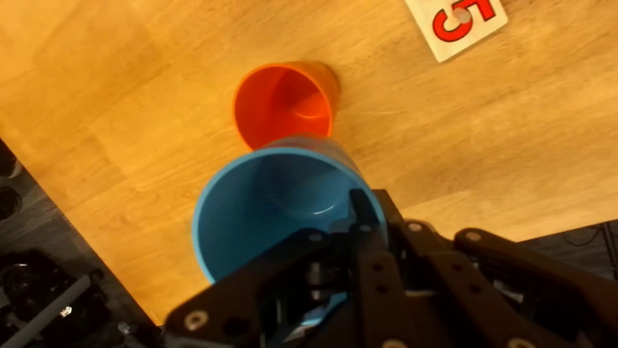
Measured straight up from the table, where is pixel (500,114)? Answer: 0.000 metres
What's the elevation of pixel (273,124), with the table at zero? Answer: 0.036 metres
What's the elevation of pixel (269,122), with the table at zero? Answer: 0.041 metres
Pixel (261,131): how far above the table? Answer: 0.057 metres
